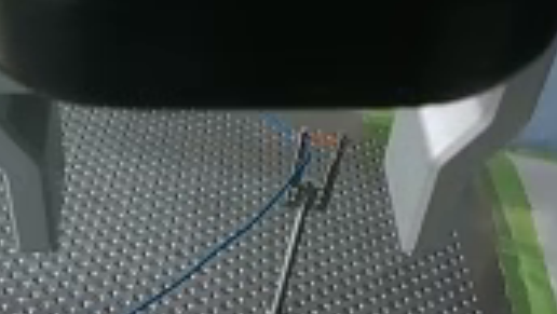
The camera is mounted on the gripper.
Which is the more distant of pixel (x=231, y=169) and pixel (x=199, y=299)? Answer: Pixel (x=231, y=169).
Can you tell how far pixel (x=221, y=263) is from the camera? Answer: Around 32.5 inches.
How far are pixel (x=390, y=4) and pixel (x=124, y=140) from each other? Answer: Around 35.3 inches.
Depth difference? pixel (x=179, y=205) vs. pixel (x=390, y=4). Answer: Around 31.5 inches.
What's the range from the camera to pixel (x=124, y=140)? Answer: Around 38.3 inches.
Could you estimate how far pixel (x=357, y=244) is from the camera? Answer: Around 35.3 inches.
